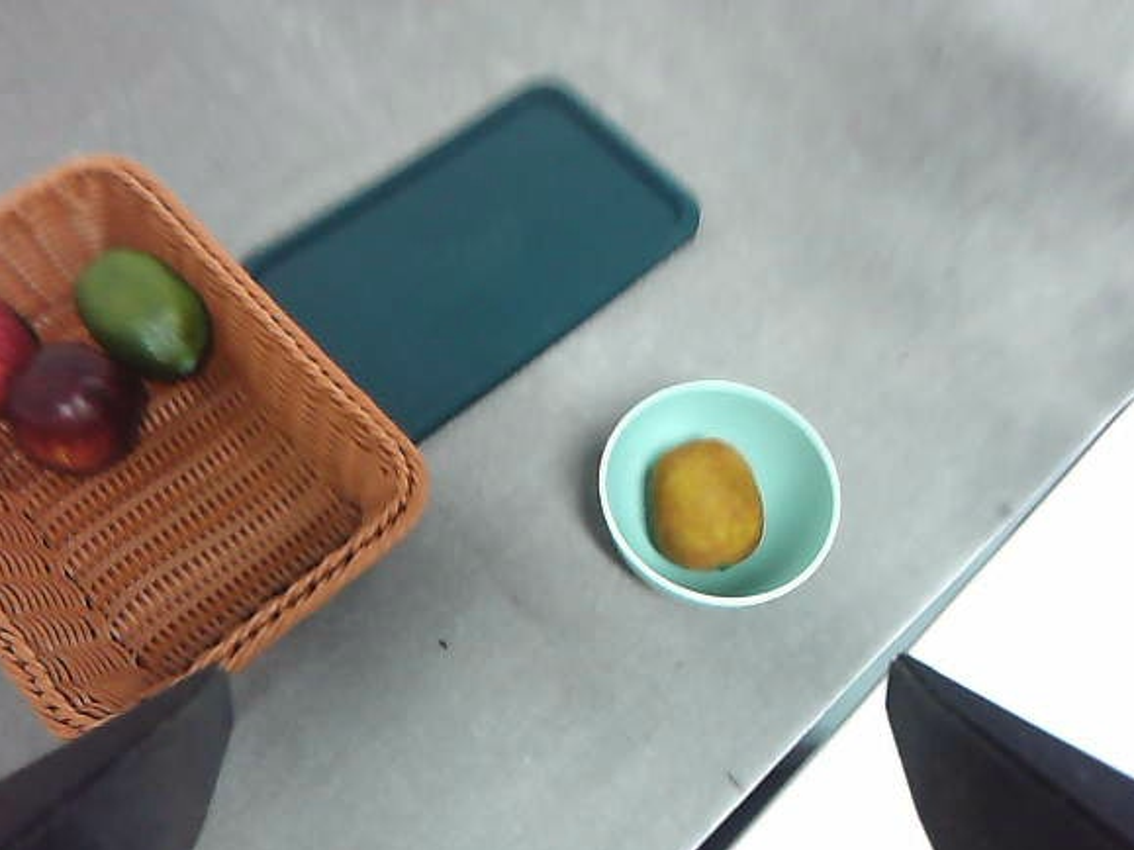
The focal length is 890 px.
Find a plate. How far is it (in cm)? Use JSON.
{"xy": [480, 245], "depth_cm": 55.9}
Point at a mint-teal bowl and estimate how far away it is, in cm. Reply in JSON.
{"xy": [798, 441], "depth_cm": 46.2}
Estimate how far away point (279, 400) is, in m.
0.475
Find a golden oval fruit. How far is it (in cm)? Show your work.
Position in the image: (708, 502)
Edge pixels: (696, 439), (713, 569)
Span in pixels = sqrt((713 - 696)^2 + (569 - 439)^2) = 131 px
Actual span ≈ 6.9 cm
Depth = focal length * actual span / span in pixels = 890 * 6.9 / 131 = 46.9 cm
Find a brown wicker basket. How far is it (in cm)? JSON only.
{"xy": [214, 512], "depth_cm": 46.8}
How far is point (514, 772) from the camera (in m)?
0.428
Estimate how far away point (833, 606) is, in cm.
47.4
